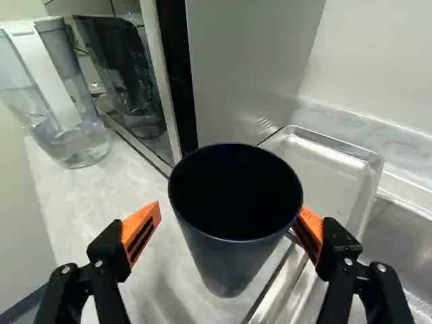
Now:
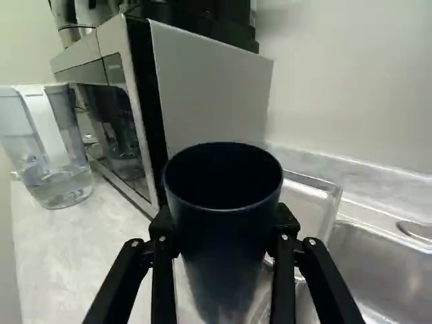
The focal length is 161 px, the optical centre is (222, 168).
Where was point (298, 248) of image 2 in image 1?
on the gripper
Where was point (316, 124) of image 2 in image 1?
[370, 77]
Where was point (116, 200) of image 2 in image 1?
[135, 160]
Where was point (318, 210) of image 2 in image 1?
[353, 181]
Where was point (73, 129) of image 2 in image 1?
[78, 77]
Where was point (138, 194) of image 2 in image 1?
[159, 158]
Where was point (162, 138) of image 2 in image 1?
[191, 93]
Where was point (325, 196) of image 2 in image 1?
[362, 165]
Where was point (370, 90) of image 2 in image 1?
out of view
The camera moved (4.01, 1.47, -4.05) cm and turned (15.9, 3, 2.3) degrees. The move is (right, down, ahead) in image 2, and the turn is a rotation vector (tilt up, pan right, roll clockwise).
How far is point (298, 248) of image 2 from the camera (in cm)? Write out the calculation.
Match in image 1: it moves with the camera, so can't triangulate
Depth by eye ≈ 11.9 cm
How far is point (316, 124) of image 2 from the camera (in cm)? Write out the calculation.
Match in image 1: (370, 77)
Lens distortion: too large to triangulate
Depth by eye ≈ 45.9 cm
